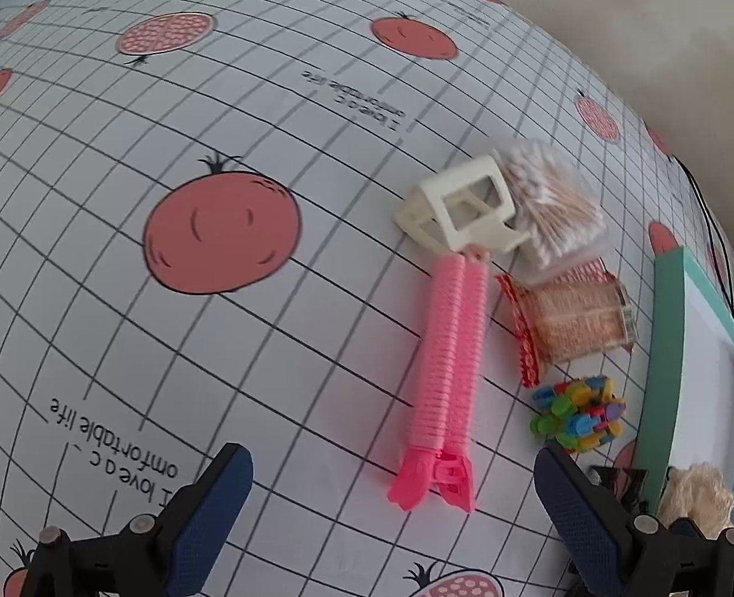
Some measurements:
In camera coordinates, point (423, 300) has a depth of 170 mm.
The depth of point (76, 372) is 123 mm.
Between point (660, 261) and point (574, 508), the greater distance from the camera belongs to point (660, 261).
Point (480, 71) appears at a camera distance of 248 mm.
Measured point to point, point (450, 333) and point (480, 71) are 234 mm apart.
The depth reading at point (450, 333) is 144 mm.
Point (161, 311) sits 142 mm from the camera.
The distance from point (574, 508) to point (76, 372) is 191 mm.
